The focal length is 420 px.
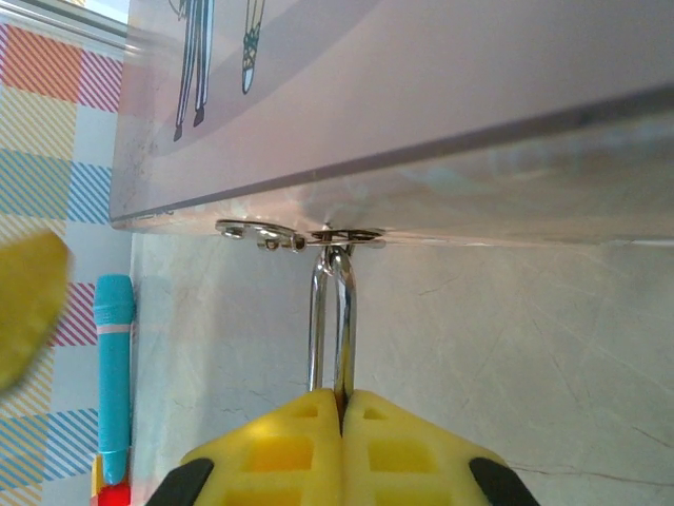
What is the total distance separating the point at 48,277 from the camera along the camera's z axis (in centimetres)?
16.4

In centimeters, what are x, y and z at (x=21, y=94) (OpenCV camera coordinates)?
(-42.9, -22.1, 56.6)

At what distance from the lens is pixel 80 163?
23.61 inches

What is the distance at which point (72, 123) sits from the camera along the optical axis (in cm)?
59.8

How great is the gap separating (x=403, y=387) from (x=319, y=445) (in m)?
0.086

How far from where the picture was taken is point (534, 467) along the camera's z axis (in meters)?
0.108

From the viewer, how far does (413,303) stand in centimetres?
14.7

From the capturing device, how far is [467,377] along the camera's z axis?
4.99 inches

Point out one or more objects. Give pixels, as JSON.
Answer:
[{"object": "padlock", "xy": [314, 328]}]

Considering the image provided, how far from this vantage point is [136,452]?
0.452 metres

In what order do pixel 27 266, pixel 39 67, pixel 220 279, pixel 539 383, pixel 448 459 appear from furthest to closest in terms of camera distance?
1. pixel 39 67
2. pixel 220 279
3. pixel 27 266
4. pixel 539 383
5. pixel 448 459

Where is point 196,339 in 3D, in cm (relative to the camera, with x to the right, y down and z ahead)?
(-10.6, 6.7, 32.4)

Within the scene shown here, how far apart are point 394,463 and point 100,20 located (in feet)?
2.462

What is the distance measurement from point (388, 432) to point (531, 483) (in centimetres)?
6.4

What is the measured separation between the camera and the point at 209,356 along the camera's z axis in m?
0.300

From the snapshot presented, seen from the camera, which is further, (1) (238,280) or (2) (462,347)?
(1) (238,280)

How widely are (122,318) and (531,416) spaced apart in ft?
1.585

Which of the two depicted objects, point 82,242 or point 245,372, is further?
point 82,242
